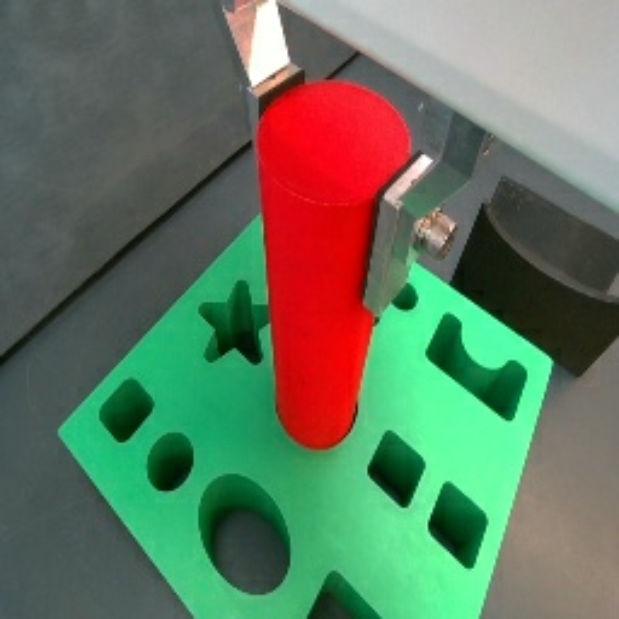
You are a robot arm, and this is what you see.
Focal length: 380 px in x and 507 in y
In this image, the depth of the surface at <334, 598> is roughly 23 centimetres.
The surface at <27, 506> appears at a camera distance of 25 centimetres.
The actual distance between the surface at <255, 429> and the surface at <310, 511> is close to 5 centimetres.
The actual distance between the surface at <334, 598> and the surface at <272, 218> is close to 18 centimetres.
